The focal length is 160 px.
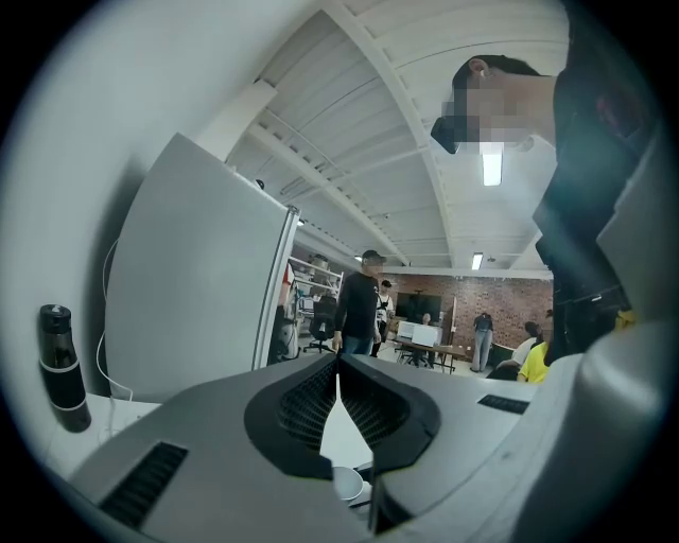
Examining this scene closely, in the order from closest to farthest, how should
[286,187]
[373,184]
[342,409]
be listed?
[342,409]
[373,184]
[286,187]

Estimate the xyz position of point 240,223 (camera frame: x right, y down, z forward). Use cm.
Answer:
(-32.8, -16.1, 47.3)

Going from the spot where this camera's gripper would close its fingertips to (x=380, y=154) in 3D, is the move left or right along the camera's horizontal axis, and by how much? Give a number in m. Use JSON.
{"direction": "right", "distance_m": 0.495}

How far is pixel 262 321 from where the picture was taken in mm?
564

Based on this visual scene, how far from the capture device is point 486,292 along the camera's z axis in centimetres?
357.6

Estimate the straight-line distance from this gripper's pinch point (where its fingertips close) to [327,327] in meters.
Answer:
2.973

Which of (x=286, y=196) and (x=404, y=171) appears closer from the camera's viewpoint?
(x=404, y=171)

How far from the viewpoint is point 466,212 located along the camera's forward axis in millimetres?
2211

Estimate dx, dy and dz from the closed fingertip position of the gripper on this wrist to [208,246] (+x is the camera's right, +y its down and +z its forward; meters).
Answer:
(-0.393, -0.127, 0.284)

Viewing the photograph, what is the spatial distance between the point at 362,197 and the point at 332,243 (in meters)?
2.211

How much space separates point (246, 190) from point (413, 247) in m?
4.403

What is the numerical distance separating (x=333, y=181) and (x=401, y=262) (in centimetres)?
416.1

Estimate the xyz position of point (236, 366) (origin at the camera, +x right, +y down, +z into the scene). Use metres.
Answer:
(-0.370, 0.341, 0.468)

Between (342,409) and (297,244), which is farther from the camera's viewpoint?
(297,244)

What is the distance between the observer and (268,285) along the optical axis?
58.9 cm

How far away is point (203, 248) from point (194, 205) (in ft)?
0.418

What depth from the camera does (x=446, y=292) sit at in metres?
4.360

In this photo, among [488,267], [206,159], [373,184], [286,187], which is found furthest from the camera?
[488,267]

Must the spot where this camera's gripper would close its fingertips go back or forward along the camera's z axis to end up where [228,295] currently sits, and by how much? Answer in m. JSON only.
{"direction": "forward", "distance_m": 0.348}

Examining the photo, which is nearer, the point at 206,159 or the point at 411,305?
the point at 206,159

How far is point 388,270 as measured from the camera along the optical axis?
18.160 feet

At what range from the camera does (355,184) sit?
230.9cm

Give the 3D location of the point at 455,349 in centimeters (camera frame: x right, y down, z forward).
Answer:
(163.5, 109.6, 183.4)

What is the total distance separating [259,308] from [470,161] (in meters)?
2.445

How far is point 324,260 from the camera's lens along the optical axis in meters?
4.345

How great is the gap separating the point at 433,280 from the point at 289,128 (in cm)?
524.4

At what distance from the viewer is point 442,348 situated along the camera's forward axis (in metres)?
1.894
